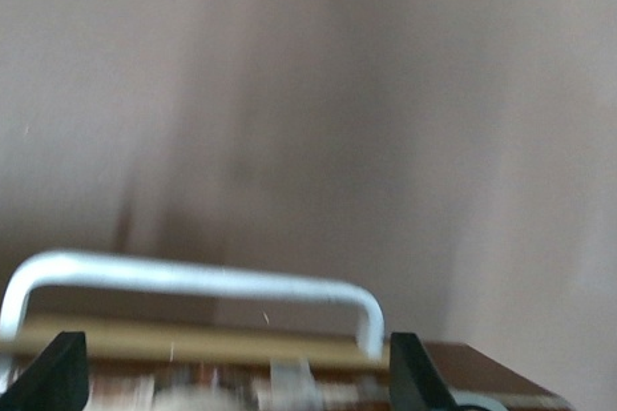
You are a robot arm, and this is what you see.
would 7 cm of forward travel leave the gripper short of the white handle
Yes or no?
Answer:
Yes.
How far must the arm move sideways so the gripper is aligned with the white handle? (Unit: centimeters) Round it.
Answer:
Left 9 cm.
